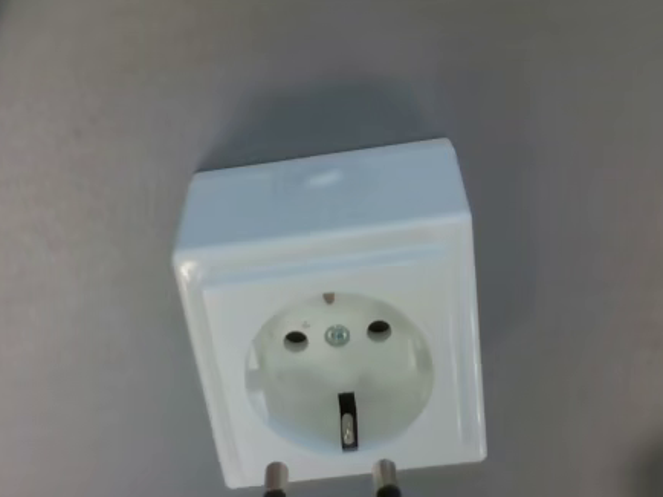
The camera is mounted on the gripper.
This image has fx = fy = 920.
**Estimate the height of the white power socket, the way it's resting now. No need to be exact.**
5 centimeters.

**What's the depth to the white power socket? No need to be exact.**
19 centimeters.

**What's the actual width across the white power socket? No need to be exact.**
6 centimeters.

